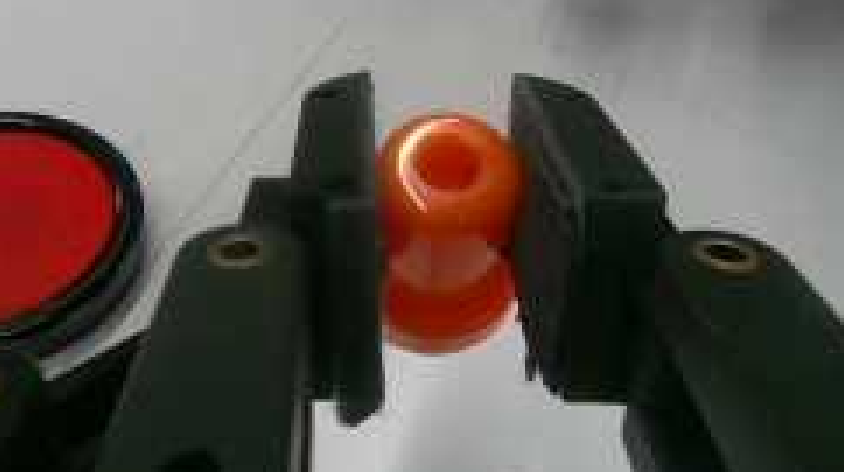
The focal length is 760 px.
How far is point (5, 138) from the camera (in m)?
0.19
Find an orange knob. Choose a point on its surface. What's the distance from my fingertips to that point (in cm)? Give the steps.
Where the fingertips would meet: at (422, 180), depth ≈ 10.8 cm
Orange knob: at (446, 162), depth ≈ 10.3 cm
Ahead = object depth − fingertip depth = 10.3 − 10.8 = -0.5 cm
Right of the fingertips ≈ 0.3 cm
Down from the fingertips ≈ -0.2 cm
Distance = √(ahead² + right² + down²) = √((-0.5)² + 0.3² + (-0.2)²) = 0.6 cm
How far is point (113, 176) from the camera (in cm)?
19.0
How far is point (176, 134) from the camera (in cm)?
21.7
